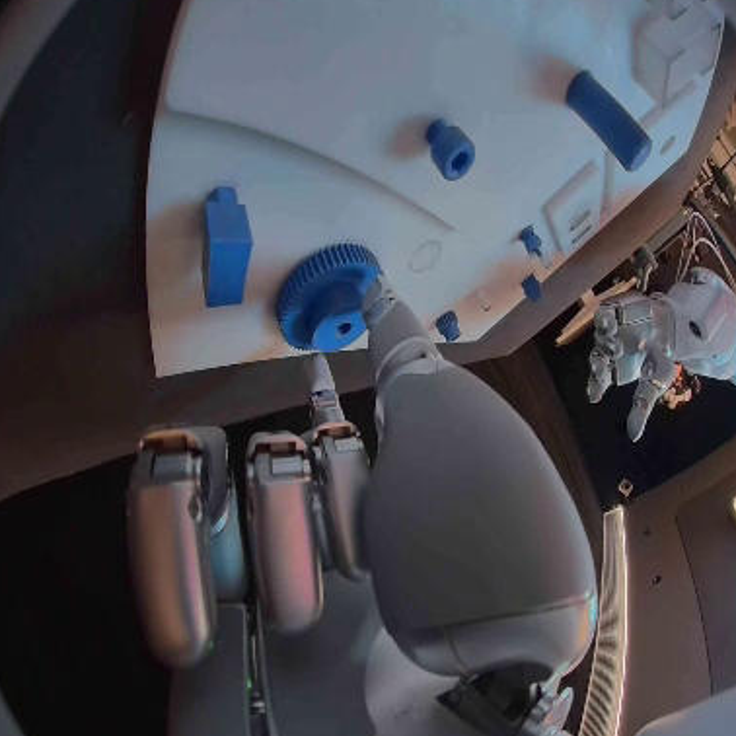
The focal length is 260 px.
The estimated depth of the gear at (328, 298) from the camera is 12 cm.
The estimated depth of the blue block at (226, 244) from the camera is 6 cm.
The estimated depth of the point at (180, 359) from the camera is 12 cm.
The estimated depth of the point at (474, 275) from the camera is 21 cm.
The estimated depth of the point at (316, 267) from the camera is 12 cm.
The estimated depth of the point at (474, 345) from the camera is 42 cm.
